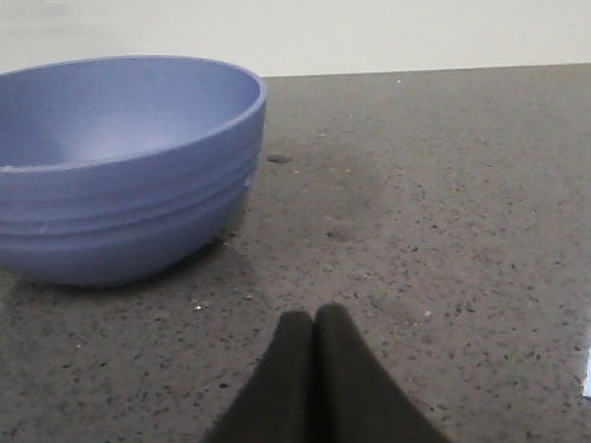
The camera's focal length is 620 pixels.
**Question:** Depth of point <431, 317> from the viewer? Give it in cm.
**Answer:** 24.3 cm

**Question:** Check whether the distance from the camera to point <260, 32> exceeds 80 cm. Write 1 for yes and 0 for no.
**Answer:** 0

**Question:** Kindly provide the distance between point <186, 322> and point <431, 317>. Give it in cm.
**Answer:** 9.5 cm

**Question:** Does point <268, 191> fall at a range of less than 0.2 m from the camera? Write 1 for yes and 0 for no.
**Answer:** 0

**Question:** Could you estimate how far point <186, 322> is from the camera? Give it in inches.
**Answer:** 9.8 in

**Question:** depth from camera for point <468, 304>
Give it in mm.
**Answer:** 249 mm

